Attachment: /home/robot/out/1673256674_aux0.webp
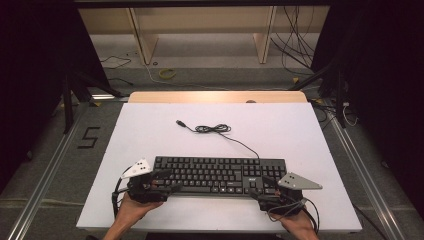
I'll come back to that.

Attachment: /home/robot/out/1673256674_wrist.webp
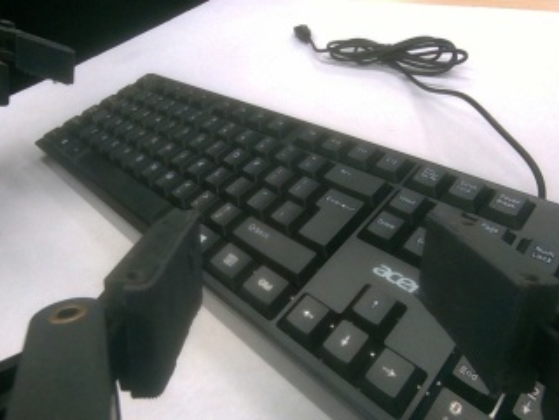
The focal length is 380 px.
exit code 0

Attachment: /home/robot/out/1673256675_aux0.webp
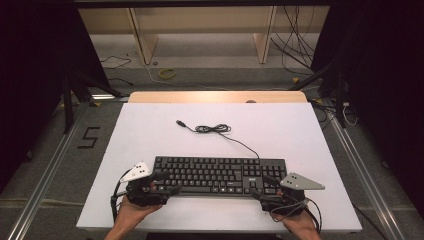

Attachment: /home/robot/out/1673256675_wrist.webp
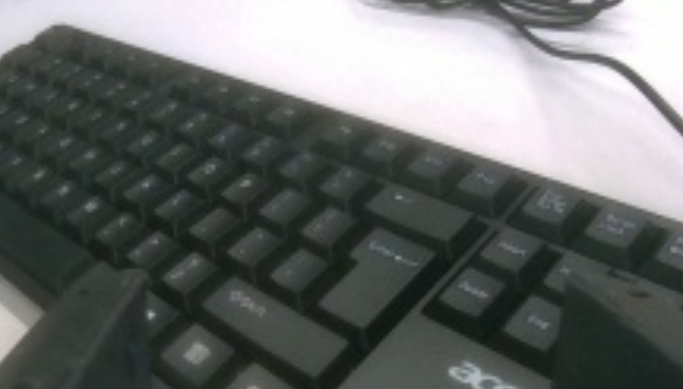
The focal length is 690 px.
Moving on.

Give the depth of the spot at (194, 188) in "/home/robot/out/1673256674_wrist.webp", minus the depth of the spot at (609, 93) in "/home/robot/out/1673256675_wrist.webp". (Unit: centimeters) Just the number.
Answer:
-5.9
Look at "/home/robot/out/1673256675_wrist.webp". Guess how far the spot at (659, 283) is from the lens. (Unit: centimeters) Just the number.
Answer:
18.3
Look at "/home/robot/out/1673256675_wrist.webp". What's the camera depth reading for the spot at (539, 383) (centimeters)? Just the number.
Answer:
16.3
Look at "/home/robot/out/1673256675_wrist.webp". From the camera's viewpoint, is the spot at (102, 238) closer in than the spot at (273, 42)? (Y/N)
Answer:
Y
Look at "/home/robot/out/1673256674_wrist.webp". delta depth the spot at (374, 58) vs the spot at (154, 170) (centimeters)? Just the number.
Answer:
8.5
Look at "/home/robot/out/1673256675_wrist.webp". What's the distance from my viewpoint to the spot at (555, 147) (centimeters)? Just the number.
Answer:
26.4
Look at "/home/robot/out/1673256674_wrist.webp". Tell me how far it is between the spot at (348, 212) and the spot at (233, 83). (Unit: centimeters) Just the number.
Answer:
23.6
